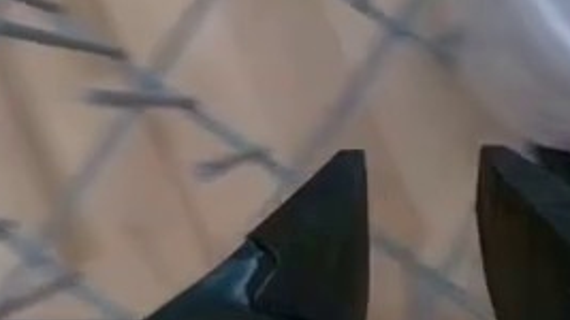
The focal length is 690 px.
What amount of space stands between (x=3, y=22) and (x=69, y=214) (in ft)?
0.30

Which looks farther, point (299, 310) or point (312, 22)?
point (312, 22)

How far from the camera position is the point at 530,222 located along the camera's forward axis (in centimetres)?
7.9

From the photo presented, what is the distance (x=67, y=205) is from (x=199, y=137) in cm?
6.6

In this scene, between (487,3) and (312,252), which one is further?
(487,3)

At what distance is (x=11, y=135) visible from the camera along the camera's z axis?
1.046 ft

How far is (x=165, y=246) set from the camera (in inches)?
12.30

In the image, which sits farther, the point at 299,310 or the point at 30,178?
the point at 30,178

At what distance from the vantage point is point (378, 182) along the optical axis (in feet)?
0.97

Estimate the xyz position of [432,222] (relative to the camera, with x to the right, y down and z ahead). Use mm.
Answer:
(63, 26, 295)

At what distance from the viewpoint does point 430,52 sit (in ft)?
0.95

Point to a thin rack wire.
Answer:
(453, 293)

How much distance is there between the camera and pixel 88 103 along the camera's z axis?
1.026ft

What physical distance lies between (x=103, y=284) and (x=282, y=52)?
128 millimetres

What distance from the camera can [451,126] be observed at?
0.952ft

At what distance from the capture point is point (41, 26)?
0.31 m

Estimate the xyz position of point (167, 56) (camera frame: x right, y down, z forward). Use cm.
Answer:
(-5.1, -4.6, 30.6)
